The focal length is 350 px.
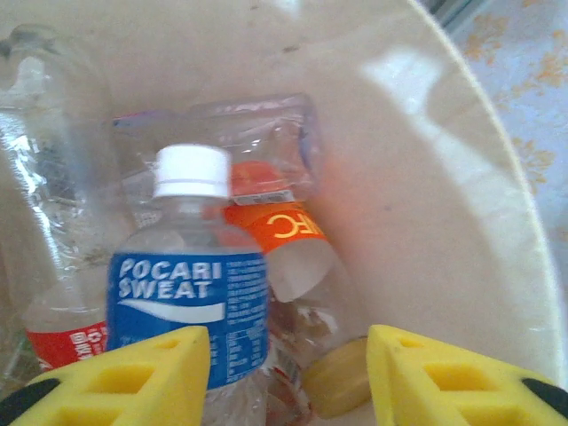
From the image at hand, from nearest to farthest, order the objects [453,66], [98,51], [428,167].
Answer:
[453,66] < [428,167] < [98,51]

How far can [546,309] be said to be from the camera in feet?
0.349

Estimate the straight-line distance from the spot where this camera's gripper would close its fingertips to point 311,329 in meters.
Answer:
0.080

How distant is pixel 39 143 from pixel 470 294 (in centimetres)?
17.9

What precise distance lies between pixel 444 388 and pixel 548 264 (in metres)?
0.067

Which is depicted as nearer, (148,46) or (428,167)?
(428,167)

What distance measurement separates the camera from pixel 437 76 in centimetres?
12.5

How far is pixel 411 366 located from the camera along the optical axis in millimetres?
68

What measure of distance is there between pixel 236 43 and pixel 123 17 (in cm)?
5.0

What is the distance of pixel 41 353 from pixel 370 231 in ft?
0.530

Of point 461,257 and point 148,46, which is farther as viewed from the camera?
point 148,46

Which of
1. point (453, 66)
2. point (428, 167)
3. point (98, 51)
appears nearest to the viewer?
point (453, 66)

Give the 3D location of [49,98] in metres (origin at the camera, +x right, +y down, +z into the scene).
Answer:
(-0.098, -0.046, 0.141)

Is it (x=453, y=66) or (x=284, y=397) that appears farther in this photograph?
(x=284, y=397)

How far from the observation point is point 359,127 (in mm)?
163

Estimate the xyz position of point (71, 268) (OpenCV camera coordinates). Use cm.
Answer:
(-9.1, 2.5, 14.5)

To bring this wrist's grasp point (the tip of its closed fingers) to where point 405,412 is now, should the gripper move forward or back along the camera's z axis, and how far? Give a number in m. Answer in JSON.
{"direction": "back", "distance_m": 0.026}

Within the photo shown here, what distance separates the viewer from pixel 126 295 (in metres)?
0.119

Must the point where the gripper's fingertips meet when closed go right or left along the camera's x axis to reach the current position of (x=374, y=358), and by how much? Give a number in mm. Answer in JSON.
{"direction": "right", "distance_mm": 22}

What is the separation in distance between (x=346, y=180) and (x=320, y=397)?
10.5 centimetres

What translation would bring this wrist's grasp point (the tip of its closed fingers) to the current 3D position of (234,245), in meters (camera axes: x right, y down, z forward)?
(-0.020, -0.022, 0.038)

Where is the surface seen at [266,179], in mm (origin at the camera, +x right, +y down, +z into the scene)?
(-10, -15, 172)

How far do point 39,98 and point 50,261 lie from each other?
0.067 meters

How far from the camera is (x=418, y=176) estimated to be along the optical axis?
0.480 ft

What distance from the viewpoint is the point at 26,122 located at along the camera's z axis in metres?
0.136

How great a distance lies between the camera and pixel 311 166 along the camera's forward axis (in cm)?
17.9

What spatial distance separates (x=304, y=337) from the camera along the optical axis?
6.65 inches
